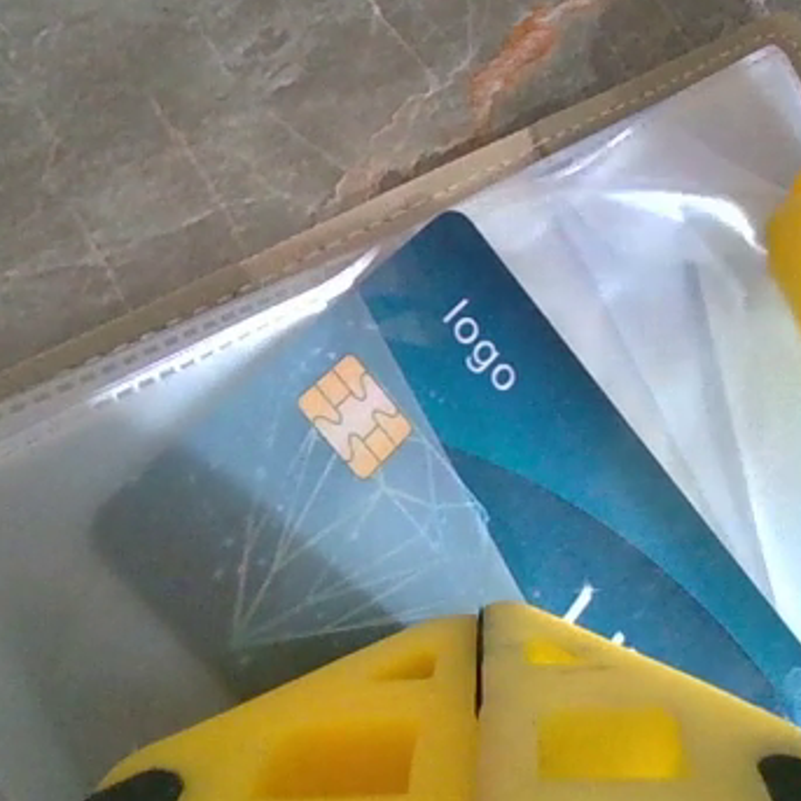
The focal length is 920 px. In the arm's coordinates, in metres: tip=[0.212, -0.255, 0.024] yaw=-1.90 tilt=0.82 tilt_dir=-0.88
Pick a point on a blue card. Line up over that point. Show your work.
Blue card: pixel (545, 430)
Where the gripper would land: (431, 641)
Error right in the picture ~ 0.009 m
Error up in the picture ~ 0.023 m
Picture right, in the arm's axes = (cos(yaw), sin(yaw)) = (cos(-1.90), sin(-1.90)) = (-0.323, -0.946)
Picture up, in the arm's axes = (-sin(yaw), cos(yaw)) = (0.946, -0.323)
Move = error right * picture right + error up * picture up = 0.009 * (-0.323, -0.946) + 0.023 * (0.946, -0.323) = (0.019, -0.016) m
Target = tip + move = (0.212, -0.255) + (0.019, -0.016) = (0.231, -0.271) m
Distance to move = sqrt(0.019**2 + (-0.016)**2) = 0.025 m
Lined up to begin with (within 0.02 m)? 0.025 >= 0.02, so no
